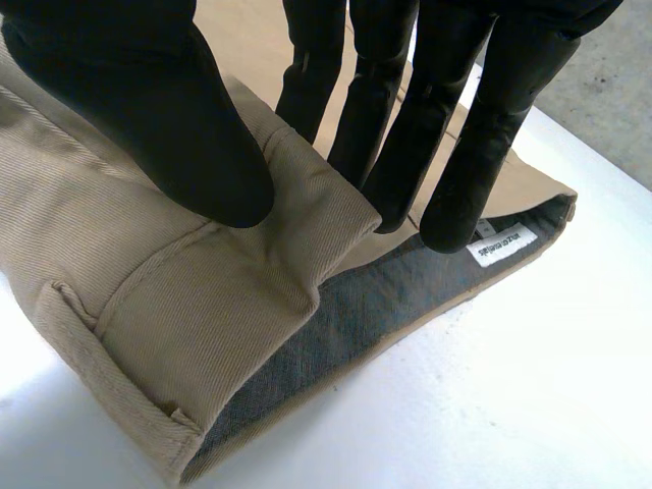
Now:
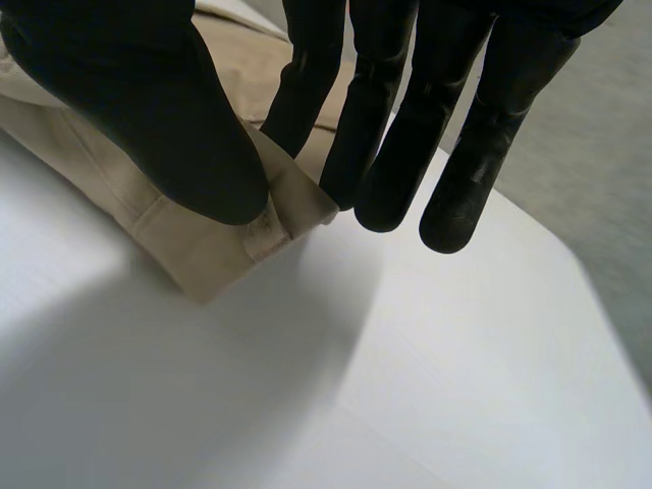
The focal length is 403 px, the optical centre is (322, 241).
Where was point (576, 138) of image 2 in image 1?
out of view
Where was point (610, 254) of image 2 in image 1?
out of view
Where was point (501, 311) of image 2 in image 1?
out of view
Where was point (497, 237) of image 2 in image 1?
out of view
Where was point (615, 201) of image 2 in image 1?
out of view
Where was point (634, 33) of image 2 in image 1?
out of view
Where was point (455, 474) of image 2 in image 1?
out of view
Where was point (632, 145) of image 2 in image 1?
out of view
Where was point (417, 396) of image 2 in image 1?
out of view
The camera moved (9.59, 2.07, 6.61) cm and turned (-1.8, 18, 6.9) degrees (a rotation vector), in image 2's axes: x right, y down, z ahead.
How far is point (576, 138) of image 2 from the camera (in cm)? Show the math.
Same point in image 1: out of view, so can't triangulate
Depth ≈ 57.3 cm
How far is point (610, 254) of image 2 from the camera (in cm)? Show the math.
Same point in image 1: out of view, so can't triangulate
Depth ≈ 62.8 cm
